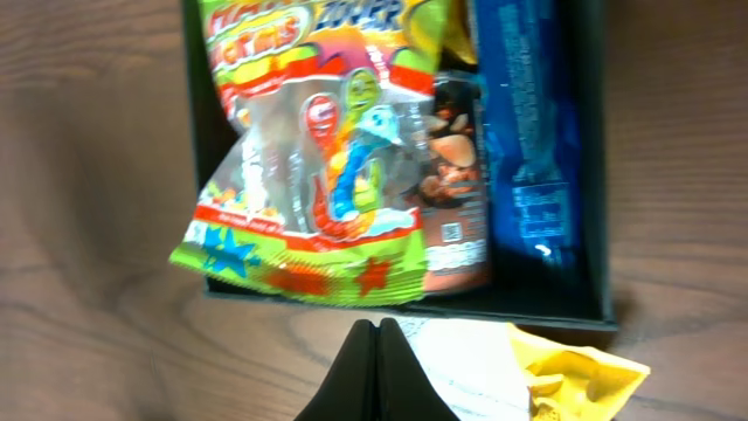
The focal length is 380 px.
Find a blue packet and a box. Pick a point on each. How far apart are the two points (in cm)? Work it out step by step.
Blue packet: at (533, 151), depth ≈ 16.8 cm
Box: at (523, 298), depth ≈ 16.2 cm
Offset across the image ≈ 6.4 cm
Depth offset = 16.8 − 16.2 = 0.6 cm
Straight-line distance = √(offset across the image² + depth offset²) = √(6.4² + 0.6²) = 6.4 cm
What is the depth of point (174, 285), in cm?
32.9
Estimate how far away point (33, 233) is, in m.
0.405
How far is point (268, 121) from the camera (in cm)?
16.8
